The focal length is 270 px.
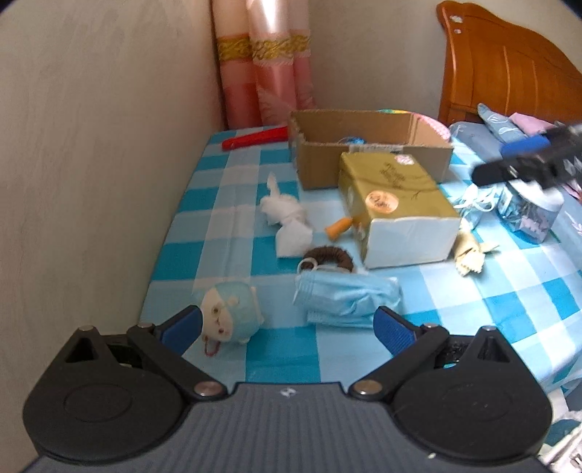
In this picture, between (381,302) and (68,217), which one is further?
(381,302)

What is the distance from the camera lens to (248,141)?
1.543ft

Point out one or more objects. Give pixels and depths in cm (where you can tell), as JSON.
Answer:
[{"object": "pink curtain", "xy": [269, 73], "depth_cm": 51.6}, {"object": "open cardboard box", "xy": [363, 146], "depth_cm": 30.9}, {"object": "gold tissue box", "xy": [396, 204], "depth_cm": 22.4}, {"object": "brown hair scrunchie", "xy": [329, 257], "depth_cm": 25.5}, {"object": "beige cloth", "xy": [469, 253], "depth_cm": 22.7}, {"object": "wooden headboard", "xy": [509, 66]}]

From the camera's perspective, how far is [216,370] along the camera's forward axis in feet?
0.608

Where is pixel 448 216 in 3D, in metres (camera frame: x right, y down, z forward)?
(0.145, -0.025, 0.213)

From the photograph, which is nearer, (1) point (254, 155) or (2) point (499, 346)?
(2) point (499, 346)

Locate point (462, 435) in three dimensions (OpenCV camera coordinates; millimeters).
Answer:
(35, 38, 35)

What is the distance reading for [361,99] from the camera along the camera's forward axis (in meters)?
1.102

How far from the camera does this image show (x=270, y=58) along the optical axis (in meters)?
0.485

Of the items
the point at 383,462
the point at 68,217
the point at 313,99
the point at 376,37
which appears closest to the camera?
the point at 383,462

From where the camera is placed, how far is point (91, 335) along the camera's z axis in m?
0.078

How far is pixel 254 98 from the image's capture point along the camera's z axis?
2.016 ft

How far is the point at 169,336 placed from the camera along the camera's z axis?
10.7 cm

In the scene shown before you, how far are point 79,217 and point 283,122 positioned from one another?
54.6 cm

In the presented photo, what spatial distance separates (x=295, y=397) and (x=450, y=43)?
1347 mm

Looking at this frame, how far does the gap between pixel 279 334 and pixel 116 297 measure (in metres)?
0.142

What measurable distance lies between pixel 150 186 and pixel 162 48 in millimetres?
197

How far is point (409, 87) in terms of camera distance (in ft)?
3.408
